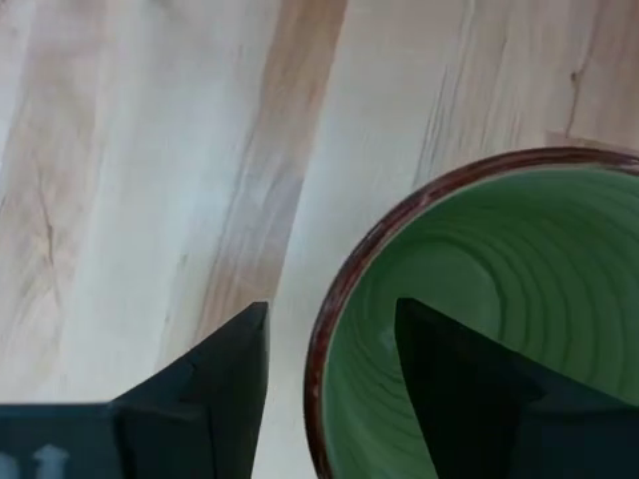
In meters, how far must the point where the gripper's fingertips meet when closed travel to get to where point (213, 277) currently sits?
0.085

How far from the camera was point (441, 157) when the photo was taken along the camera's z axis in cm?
18.2

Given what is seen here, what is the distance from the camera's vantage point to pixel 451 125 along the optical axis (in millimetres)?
183

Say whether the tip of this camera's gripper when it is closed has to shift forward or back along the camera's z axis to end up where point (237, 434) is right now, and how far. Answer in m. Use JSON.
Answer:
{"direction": "back", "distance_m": 0.038}

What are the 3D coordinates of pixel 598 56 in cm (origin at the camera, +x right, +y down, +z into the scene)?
(11.4, -7.5, 18.4)

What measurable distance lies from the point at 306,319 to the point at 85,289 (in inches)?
3.79

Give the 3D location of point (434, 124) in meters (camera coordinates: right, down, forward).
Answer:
(0.047, -0.048, 0.183)

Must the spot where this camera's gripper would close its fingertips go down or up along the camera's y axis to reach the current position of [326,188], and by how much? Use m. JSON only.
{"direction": "up", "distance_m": 0.042}

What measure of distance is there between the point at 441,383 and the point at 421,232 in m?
0.102

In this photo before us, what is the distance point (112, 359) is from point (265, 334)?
0.120 m

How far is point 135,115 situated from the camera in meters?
0.181

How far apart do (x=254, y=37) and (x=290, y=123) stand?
0.131 ft

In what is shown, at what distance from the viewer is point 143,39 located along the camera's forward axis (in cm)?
18.2

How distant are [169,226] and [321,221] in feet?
0.212

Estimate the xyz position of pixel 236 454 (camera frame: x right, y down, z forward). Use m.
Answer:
(-0.014, 0.036, 0.071)

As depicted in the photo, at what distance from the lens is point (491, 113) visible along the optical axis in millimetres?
183

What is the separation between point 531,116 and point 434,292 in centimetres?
8.3

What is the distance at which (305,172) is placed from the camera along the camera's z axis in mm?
181

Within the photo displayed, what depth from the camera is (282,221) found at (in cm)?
18.1

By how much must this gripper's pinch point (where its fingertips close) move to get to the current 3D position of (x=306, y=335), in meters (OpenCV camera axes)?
(-0.008, 0.020, 0.070)

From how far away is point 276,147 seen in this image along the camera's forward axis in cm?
18.1

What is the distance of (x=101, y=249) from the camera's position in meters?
0.179
